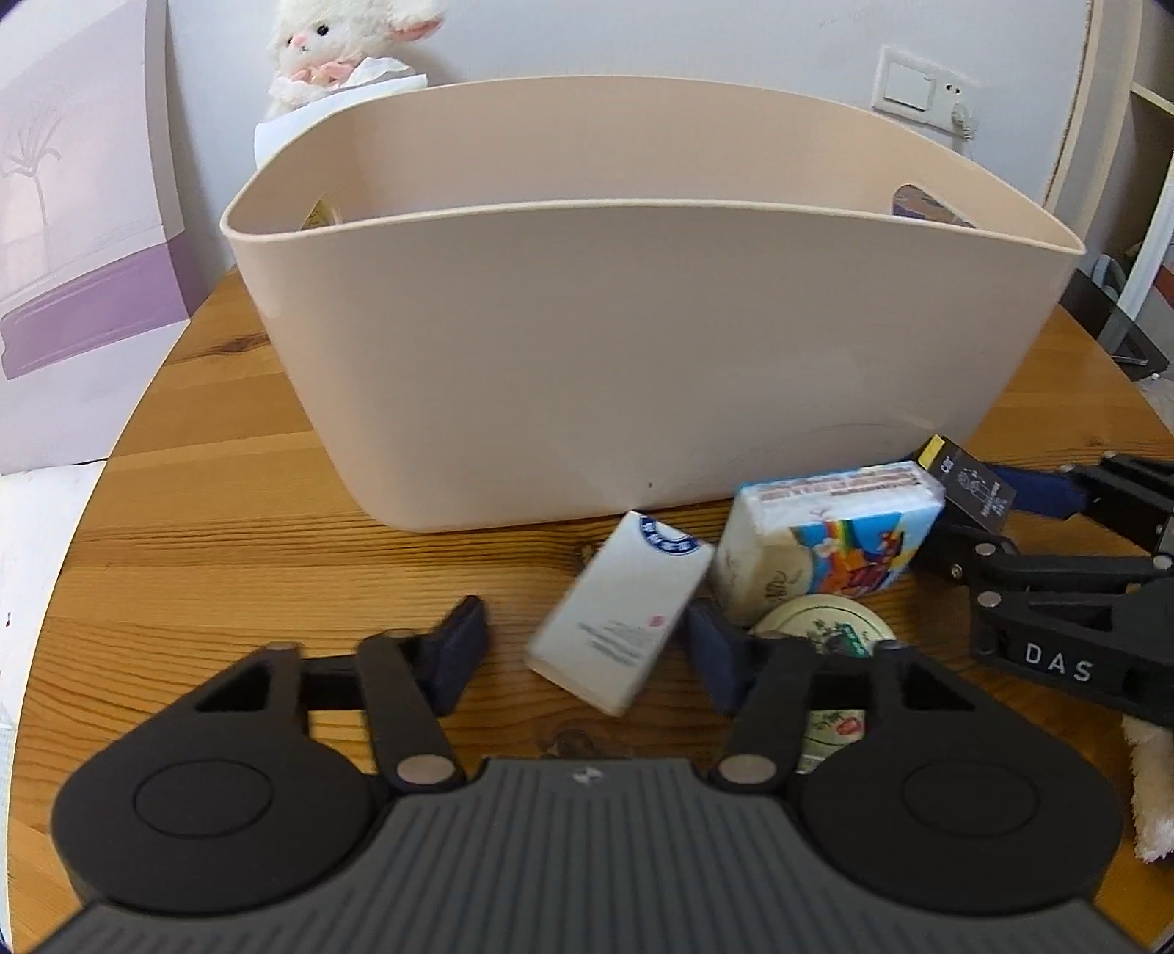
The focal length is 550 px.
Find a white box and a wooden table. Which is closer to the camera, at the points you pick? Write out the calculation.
White box: at (620, 623), depth: about 14.5 cm
Wooden table: at (205, 470), depth: about 20.5 cm
Comparison: 14.5 < 20.5
Closer: white box
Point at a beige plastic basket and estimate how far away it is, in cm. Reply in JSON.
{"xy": [661, 351], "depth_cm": 12.4}
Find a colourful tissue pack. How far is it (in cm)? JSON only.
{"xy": [837, 536], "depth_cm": 13.9}
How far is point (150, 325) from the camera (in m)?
0.439
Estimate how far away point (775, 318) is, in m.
0.120
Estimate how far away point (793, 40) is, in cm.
41.9
